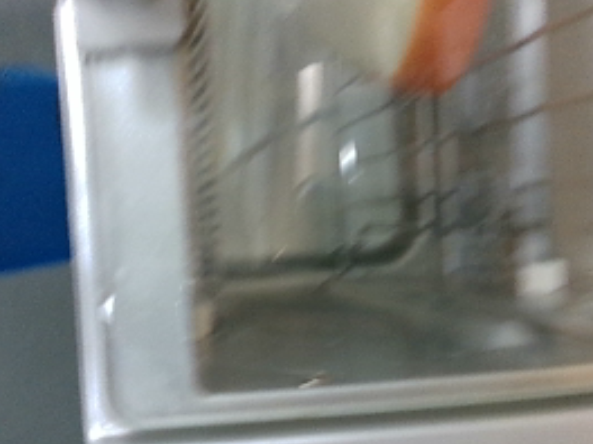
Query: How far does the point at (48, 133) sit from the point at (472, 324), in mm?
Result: Best guess: 125 millimeters.
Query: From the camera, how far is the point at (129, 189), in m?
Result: About 0.140 meters from the camera.
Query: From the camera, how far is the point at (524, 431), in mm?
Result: The depth is 138 millimeters.
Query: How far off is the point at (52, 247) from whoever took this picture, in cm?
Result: That's 18.7 centimeters.
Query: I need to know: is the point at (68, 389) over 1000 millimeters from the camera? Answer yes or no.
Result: no
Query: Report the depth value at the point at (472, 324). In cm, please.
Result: Looks like 19.2 centimeters.
